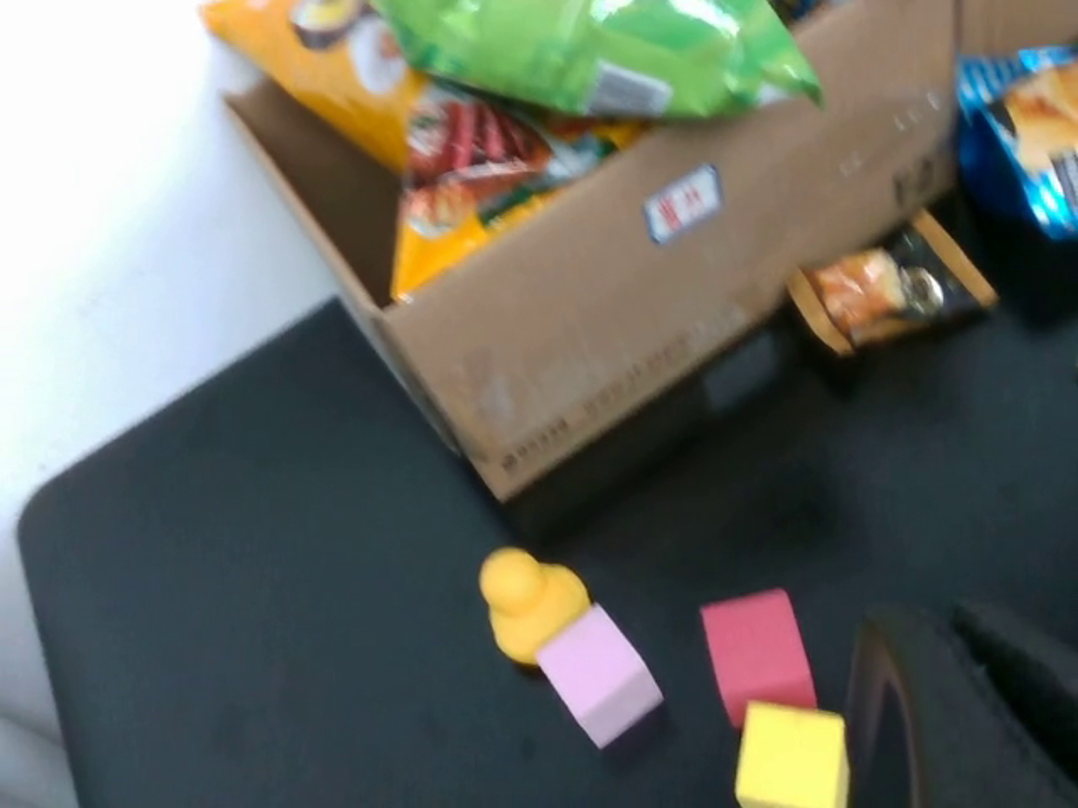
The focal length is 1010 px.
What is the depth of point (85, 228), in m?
0.56
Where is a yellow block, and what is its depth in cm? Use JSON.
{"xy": [792, 760], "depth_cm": 39.6}
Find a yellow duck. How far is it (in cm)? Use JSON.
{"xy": [531, 603], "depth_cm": 45.2}
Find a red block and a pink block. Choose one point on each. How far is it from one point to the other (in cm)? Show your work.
Red block: pixel (758, 653), depth ≈ 40.7 cm
Pink block: pixel (598, 675), depth ≈ 41.6 cm
Difference in the image plane ≈ 6.4 cm
Depth difference = 41.6 − 40.7 = 0.9 cm
Distance = √(difference in the image plane² + depth difference²) = √(6.4² + 0.9²) = 6.5 cm
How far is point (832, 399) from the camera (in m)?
0.50
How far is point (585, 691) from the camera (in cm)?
41.4
